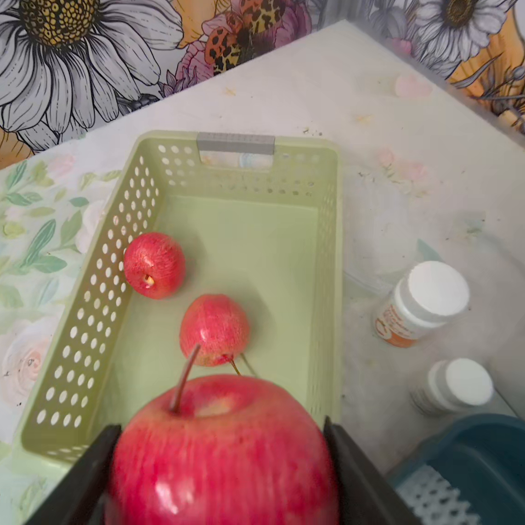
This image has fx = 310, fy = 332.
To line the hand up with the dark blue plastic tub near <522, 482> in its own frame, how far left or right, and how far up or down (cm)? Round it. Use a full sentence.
The in-plane displacement from the gripper axis to the dark blue plastic tub near <522, 482> amounts to 22 cm to the right and 15 cm down.

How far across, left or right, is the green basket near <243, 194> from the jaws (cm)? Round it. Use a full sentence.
The sideways correction needed to align the end effector with the green basket near <243, 194> is 2 cm to the right.

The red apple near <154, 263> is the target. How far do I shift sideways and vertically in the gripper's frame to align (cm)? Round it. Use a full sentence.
To line the gripper up with the red apple near <154, 263> in its own frame, it should move 7 cm to the left and 4 cm down.

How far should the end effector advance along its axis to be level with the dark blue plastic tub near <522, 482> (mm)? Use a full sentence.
The forward offset of the dark blue plastic tub near <522, 482> from the gripper's fingertips along the approach axis is 74 mm.

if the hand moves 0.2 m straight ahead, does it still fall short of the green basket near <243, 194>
Yes

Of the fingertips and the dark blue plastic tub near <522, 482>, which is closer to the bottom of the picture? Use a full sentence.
The dark blue plastic tub near <522, 482> is closer to the bottom edge than the fingertips.

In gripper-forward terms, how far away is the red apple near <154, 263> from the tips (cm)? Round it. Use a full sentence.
Projected onto the approach axis, the distance from the fingertips to the red apple near <154, 263> comes to 19 cm.

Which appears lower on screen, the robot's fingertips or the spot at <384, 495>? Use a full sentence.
In the shot, the spot at <384, 495> appears lower than the robot's fingertips.

